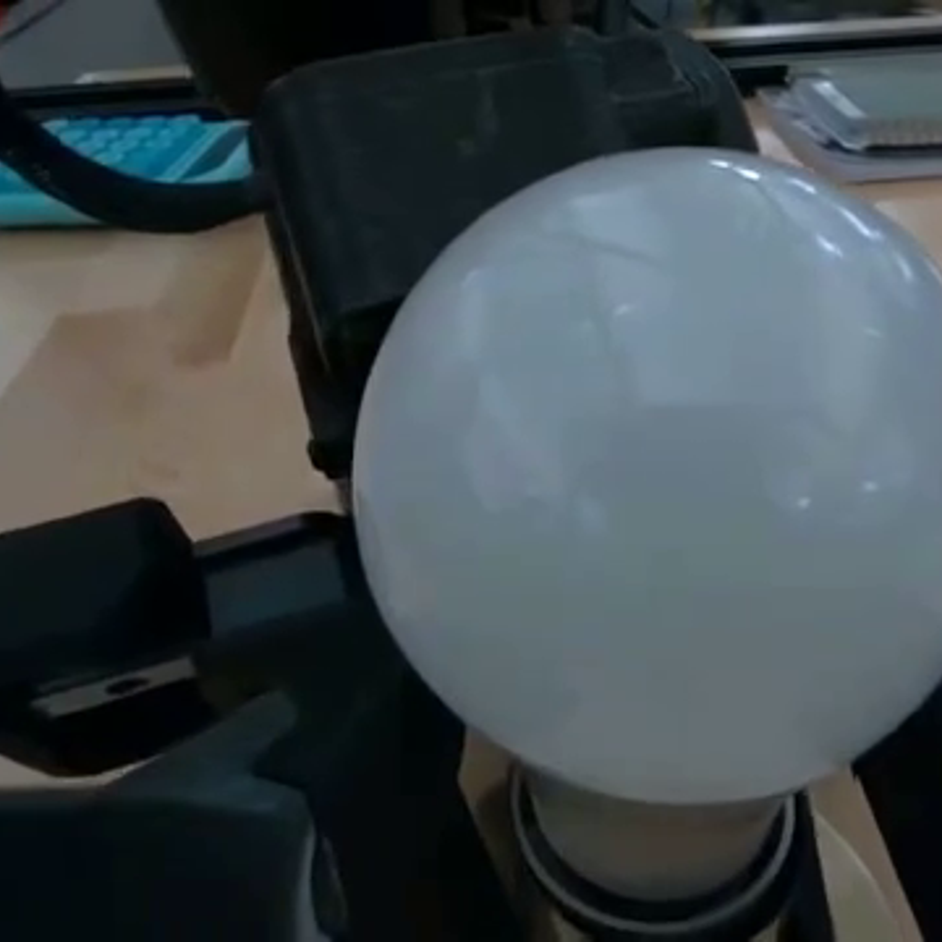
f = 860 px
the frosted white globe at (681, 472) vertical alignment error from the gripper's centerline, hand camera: 34 mm up.
